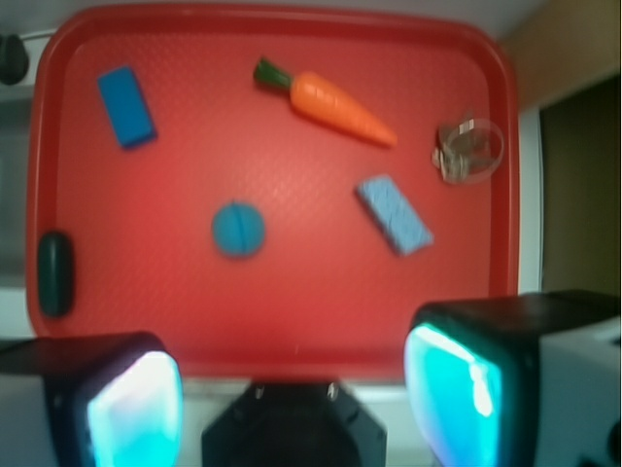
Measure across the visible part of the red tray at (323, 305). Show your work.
Actual size: about 40.5 cm
Edge pixels: (28, 183), (517, 203)
Apparent size = sqrt((517 - 28)^2 + (203 - 183)^2) = 489 px
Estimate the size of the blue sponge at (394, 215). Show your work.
Actual size: about 6.8 cm
Edge pixels: (369, 179), (418, 248)
Apparent size = sqrt((418 - 369)^2 + (248 - 179)^2) = 85 px
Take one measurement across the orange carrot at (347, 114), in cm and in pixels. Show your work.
Actual size: about 12.6 cm
Edge pixels: (257, 65), (396, 141)
Apparent size = sqrt((396 - 257)^2 + (141 - 65)^2) = 158 px
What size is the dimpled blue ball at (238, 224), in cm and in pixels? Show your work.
Actual size: about 3.9 cm
Edge pixels: (238, 202), (238, 256)
Apparent size = 256 - 202 = 54 px
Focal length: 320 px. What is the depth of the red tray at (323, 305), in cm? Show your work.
Depth = focal length * actual size / apparent size = 320 * 40.5 / 489 = 26.5 cm
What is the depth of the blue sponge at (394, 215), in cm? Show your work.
Depth = focal length * actual size / apparent size = 320 * 6.8 / 85 = 25.6 cm
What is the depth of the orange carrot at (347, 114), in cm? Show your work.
Depth = focal length * actual size / apparent size = 320 * 12.6 / 158 = 25.5 cm
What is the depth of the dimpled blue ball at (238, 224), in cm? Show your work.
Depth = focal length * actual size / apparent size = 320 * 3.9 / 54 = 23.1 cm
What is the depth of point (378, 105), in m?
0.27
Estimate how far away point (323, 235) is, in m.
0.27
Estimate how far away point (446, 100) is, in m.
0.28
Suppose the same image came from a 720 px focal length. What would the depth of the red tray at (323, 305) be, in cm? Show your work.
Depth = focal length * actual size / apparent size = 720 * 40.5 / 489 = 59.6 cm
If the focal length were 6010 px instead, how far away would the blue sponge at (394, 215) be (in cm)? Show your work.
Depth = focal length * actual size / apparent size = 6010 * 6.8 / 85 = 480.8 cm
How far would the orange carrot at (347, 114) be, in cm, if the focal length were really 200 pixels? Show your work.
Depth = focal length * actual size / apparent size = 200 * 12.6 / 158 = 15.9 cm
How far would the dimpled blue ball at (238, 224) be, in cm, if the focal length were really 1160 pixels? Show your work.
Depth = focal length * actual size / apparent size = 1160 * 3.9 / 54 = 83.8 cm
